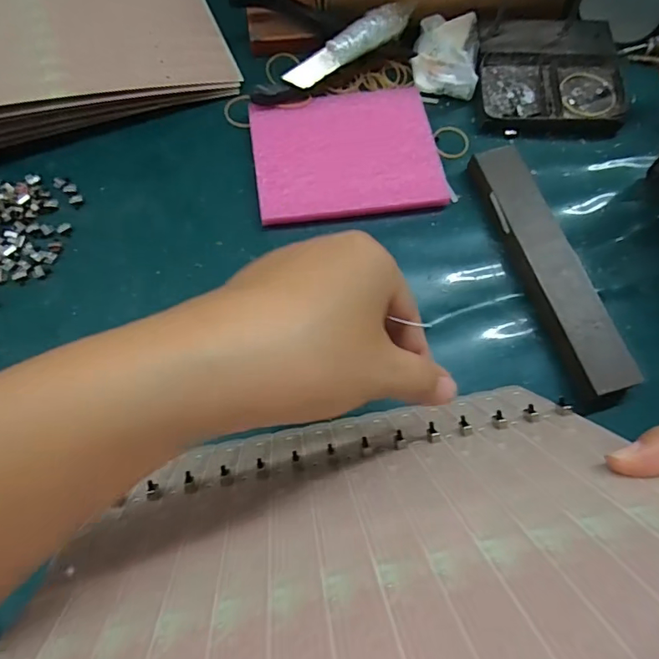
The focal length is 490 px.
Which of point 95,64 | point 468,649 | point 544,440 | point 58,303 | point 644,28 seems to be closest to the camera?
point 468,649

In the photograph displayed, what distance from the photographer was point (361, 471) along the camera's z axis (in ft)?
0.73

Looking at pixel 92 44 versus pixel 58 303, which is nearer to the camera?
pixel 58 303

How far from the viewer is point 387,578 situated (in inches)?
5.93

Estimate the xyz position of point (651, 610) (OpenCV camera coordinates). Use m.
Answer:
(0.082, 0.072, 0.124)

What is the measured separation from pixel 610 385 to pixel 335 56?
0.31 m

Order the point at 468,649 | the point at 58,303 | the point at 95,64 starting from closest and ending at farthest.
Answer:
the point at 468,649, the point at 58,303, the point at 95,64

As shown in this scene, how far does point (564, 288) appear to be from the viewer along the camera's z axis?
1.037 feet

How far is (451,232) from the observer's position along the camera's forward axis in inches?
14.08

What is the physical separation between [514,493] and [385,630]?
0.257 ft

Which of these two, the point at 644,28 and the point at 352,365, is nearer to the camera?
the point at 352,365

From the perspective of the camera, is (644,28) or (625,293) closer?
(625,293)

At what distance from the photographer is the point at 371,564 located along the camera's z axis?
6.23 inches

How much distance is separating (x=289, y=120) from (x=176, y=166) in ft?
0.31

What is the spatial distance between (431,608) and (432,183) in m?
0.29

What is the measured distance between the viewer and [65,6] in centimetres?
39.0

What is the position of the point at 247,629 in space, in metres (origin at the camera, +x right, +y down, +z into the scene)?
(-0.023, 0.086, 0.140)

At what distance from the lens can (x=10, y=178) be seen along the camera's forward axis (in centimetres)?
35.8

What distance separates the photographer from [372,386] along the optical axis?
0.17 meters

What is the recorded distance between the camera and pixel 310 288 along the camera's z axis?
0.536 ft

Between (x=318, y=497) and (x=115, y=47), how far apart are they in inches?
14.88

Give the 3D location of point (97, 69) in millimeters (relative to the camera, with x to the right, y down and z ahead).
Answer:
(-175, -195, 367)

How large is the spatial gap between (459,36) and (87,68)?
0.961 feet
